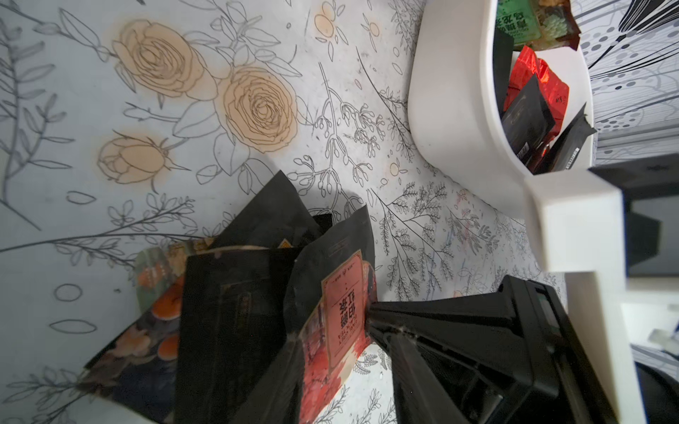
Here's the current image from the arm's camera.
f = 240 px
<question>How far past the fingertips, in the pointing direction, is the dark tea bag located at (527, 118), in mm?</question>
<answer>141 millimetres</answer>
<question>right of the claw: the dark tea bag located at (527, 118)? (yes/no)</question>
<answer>yes</answer>
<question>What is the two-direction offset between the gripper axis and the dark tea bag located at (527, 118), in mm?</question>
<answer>right by 148 millimetres; up by 66 millimetres</answer>
